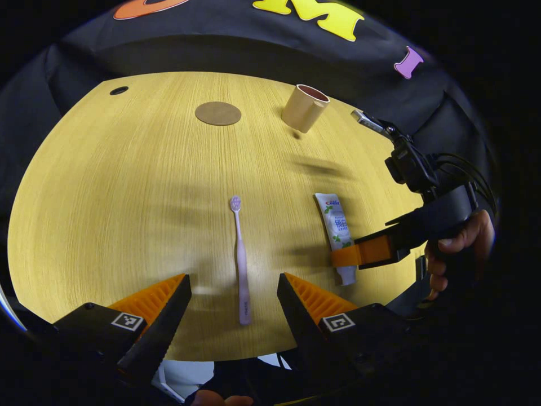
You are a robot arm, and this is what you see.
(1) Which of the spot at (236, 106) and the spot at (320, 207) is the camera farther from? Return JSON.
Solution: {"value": "spot at (236, 106)"}
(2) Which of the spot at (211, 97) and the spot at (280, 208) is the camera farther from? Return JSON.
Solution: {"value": "spot at (211, 97)"}
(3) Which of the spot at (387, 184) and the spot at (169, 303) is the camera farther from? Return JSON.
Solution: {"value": "spot at (387, 184)"}
